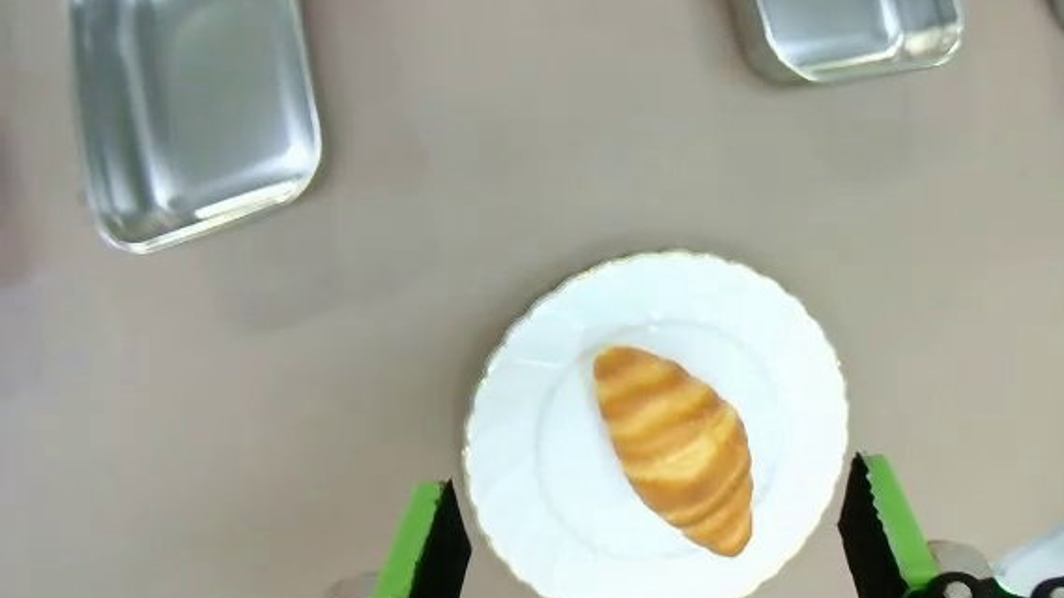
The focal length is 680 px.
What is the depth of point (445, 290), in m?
0.352
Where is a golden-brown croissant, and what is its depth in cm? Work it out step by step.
Position in the image: (675, 447)
Edges: (625, 472), (741, 420)
Size in pixels = sqrt((741 - 625)**2 + (472 - 420)**2) = 127 px
Physical size ~ 6.8 cm
Distance = focal length * physical size / size in pixels = 680 * 6.8 / 127 = 36.4 cm
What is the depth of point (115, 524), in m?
0.338
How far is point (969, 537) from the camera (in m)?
0.439
